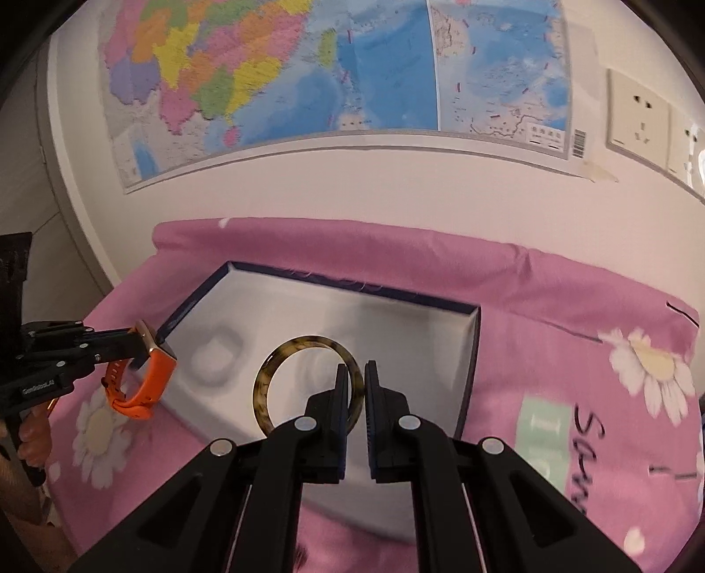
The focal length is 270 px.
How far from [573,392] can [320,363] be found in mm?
224

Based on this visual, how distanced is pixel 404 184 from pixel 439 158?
0.167 ft

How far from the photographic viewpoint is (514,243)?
10.09 inches

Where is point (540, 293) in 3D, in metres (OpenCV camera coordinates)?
(0.209, -0.012, 0.250)

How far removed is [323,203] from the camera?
32.5 cm

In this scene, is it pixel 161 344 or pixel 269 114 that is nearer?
pixel 161 344

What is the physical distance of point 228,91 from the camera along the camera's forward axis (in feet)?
0.811

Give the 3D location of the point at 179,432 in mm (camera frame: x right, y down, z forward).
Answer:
(-156, 114, 184)

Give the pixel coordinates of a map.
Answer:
(308,65)

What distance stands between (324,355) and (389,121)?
0.781 feet

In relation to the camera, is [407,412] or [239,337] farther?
[239,337]

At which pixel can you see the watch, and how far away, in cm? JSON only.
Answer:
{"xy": [149, 382], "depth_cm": 11.8}

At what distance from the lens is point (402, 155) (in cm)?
24.8

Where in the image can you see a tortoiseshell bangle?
(282, 365)

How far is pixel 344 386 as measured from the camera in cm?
10.1

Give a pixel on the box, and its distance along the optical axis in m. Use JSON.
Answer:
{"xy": [396, 326], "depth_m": 0.246}

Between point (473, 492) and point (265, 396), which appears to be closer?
point (473, 492)

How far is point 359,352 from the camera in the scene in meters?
0.230

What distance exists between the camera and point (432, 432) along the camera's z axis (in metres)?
0.073

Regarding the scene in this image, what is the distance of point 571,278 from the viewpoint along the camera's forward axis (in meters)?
0.227

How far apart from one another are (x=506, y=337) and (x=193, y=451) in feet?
0.953
